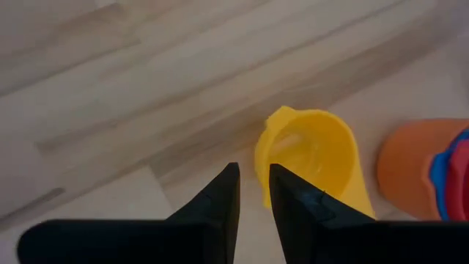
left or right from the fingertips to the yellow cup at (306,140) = right
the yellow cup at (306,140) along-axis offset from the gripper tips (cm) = 6
